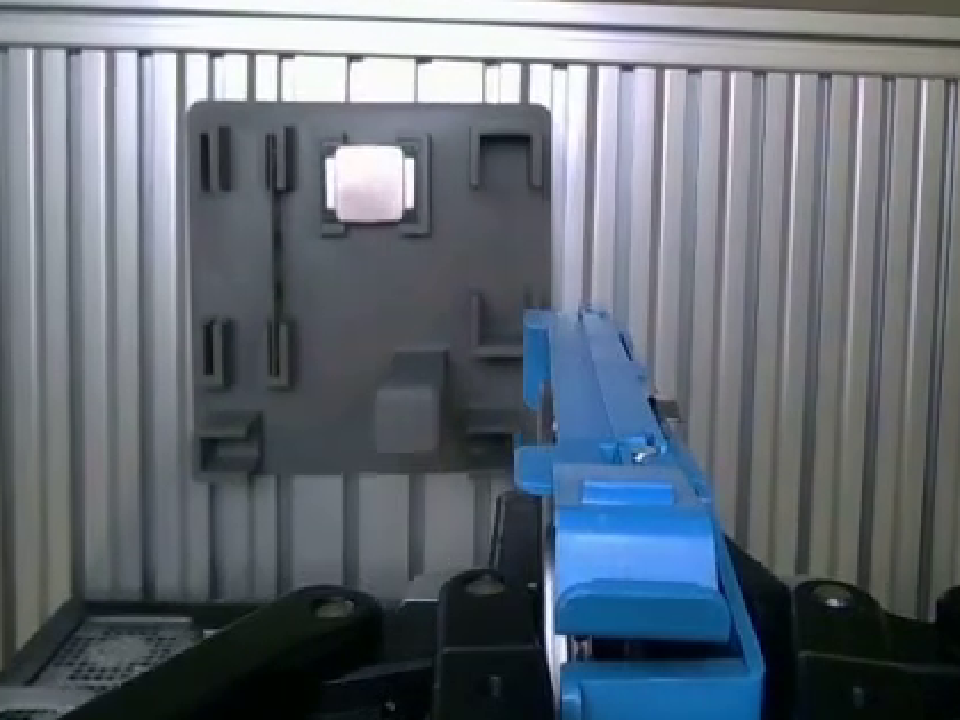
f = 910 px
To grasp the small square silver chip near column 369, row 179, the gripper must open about 5.2 cm.
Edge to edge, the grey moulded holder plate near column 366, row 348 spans 20.5 cm.
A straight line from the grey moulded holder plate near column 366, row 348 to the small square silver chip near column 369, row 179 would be 9.7 cm long.
